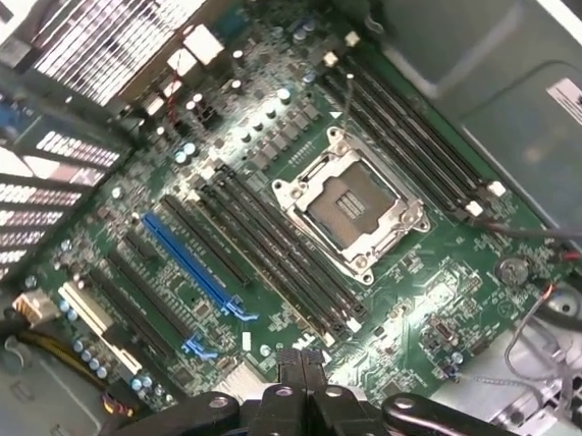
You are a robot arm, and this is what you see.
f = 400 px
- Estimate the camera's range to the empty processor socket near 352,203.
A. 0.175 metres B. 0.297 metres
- B
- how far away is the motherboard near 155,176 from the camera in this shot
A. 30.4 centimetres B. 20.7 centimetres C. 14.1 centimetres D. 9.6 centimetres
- A
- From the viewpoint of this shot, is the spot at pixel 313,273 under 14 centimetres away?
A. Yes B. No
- B
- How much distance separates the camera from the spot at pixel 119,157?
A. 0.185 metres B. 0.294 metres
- B
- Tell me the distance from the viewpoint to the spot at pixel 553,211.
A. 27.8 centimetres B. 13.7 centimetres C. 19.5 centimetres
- A
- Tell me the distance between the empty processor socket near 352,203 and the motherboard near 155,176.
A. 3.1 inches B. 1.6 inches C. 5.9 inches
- C
